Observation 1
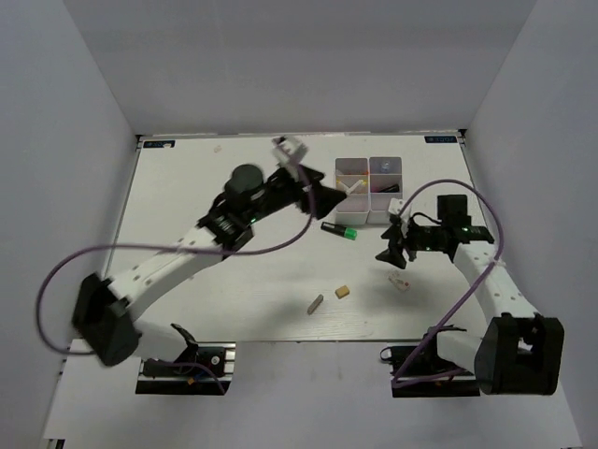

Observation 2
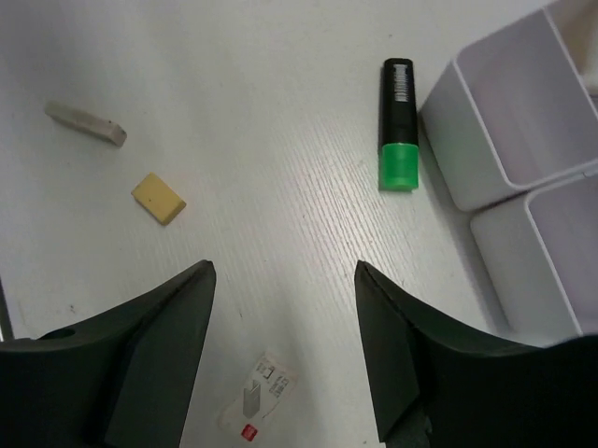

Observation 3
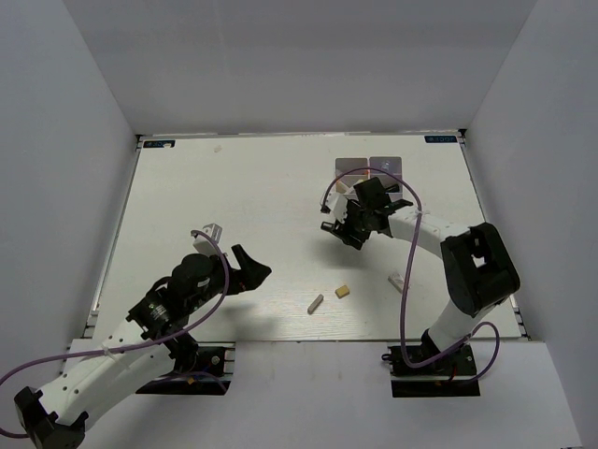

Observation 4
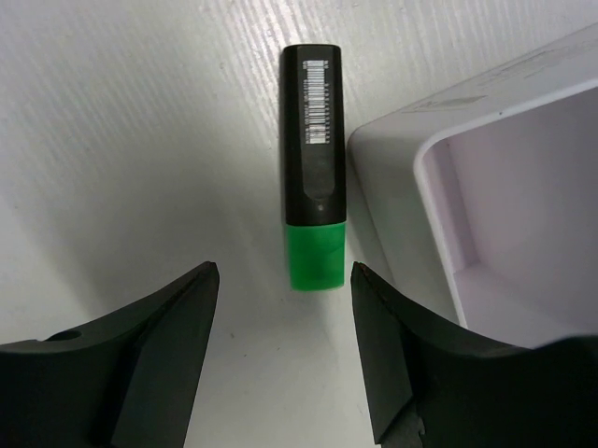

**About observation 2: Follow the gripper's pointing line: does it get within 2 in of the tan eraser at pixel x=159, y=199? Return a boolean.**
False

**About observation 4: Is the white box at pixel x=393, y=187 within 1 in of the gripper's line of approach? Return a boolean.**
False

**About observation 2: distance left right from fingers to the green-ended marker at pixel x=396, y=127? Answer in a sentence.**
My estimate is 3.1 in right.

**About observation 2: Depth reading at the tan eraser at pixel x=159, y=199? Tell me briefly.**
10.3 in.

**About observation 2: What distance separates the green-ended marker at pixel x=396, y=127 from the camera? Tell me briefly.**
Roughly 10.7 in.

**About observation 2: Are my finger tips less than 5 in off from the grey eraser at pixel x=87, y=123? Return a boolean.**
False

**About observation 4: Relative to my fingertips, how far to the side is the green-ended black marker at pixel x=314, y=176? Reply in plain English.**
0.5 in right to line up with the green-ended black marker at pixel x=314, y=176.

